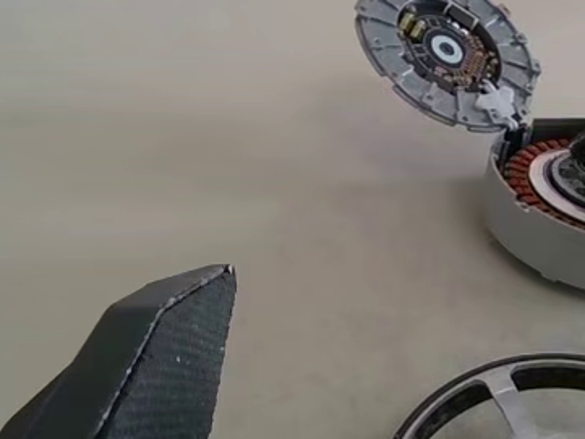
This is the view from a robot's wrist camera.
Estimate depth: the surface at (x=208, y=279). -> 0.093 metres
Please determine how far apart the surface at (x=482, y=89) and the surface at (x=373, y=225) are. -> 0.080 metres
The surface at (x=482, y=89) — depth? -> 0.275 metres
